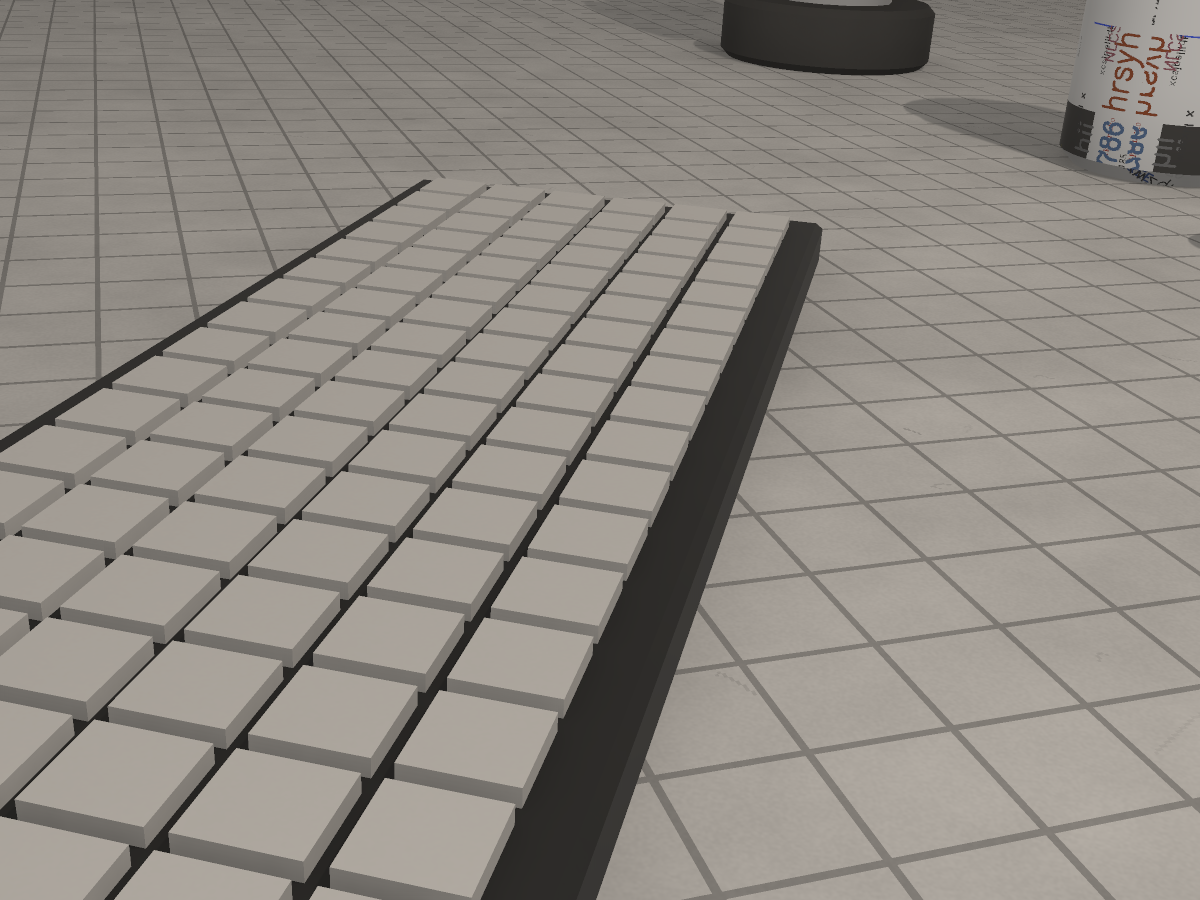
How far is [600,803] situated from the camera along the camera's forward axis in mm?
167

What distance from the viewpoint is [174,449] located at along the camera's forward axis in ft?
0.795

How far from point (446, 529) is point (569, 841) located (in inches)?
2.86

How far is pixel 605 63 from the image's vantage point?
0.772 meters

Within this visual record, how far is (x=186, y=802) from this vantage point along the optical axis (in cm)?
16.1

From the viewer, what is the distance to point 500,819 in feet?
0.515

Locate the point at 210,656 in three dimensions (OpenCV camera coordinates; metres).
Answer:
(-0.052, 0.027, 0.184)

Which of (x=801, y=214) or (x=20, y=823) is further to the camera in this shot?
(x=801, y=214)

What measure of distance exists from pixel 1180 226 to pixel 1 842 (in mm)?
461

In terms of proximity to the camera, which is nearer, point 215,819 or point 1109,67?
point 215,819

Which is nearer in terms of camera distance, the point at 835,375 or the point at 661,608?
the point at 661,608

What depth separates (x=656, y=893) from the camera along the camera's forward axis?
0.564ft

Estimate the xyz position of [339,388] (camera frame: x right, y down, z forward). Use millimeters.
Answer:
(-51, -12, 272)

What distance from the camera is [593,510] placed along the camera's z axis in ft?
0.752

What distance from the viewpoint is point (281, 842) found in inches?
5.97

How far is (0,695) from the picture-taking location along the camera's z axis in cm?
17.6

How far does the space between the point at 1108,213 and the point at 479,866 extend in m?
0.434

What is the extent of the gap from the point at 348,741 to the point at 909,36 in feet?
2.297

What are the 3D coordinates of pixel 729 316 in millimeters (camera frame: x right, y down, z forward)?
(30, -31, 325)

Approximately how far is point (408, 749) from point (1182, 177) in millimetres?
486

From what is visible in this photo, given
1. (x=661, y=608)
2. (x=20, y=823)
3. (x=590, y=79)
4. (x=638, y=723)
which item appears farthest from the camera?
(x=590, y=79)

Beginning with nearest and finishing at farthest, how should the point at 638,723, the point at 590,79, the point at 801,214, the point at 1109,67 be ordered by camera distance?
1. the point at 638,723
2. the point at 801,214
3. the point at 1109,67
4. the point at 590,79

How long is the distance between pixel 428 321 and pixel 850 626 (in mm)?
127
